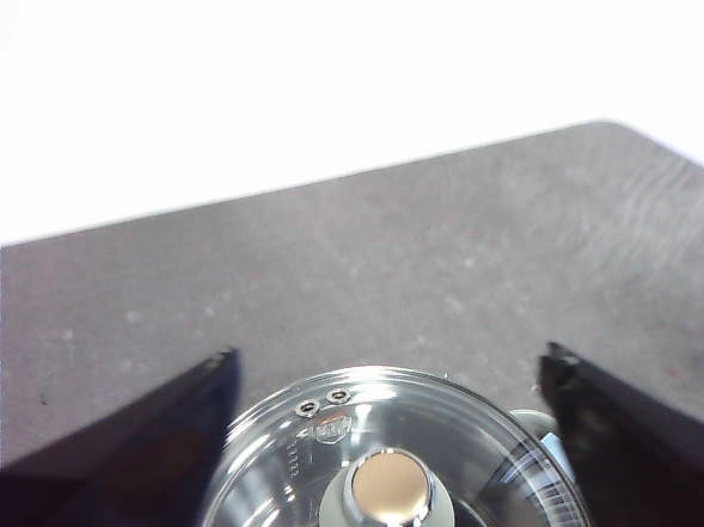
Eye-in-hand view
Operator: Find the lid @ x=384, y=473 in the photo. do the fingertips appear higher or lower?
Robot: Higher.
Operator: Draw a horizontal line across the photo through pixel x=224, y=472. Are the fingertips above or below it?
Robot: Above.
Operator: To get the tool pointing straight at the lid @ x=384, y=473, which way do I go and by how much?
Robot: Left: 0.1 inches, down: 5.1 inches.
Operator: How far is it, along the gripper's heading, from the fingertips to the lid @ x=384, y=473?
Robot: 4.1 inches.
